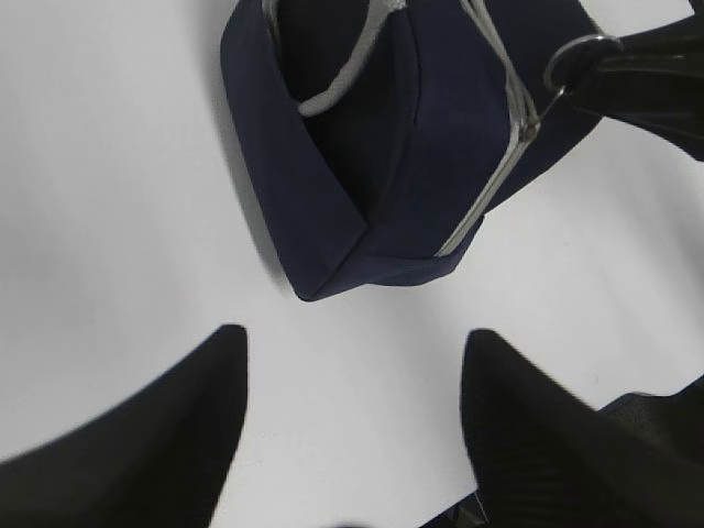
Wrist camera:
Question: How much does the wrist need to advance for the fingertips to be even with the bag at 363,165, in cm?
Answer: about 18.3 cm

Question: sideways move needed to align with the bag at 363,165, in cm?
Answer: 0.3 cm to the right

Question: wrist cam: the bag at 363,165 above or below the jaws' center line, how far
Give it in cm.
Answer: 1.0 cm up

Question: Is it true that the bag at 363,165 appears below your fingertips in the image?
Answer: no

